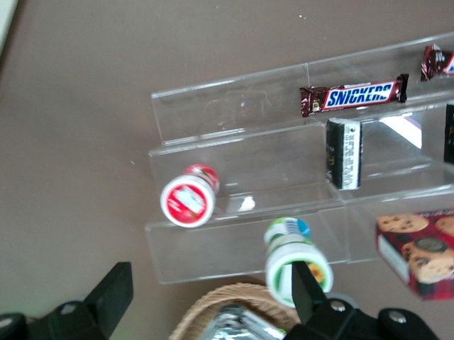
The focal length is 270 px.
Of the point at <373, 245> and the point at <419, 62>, the point at <419, 62> is lower.
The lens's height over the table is four hundred forty millimetres.
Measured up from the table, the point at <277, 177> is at sixty-eight millimetres.
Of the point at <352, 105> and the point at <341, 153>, the point at <341, 153> is higher.
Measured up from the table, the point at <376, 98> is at forty-six millimetres.
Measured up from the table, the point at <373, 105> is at forty-three millimetres.
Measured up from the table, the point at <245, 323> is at seventy-seven millimetres.
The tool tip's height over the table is three hundred two millimetres.
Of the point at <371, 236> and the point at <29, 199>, the point at <29, 199> is lower.
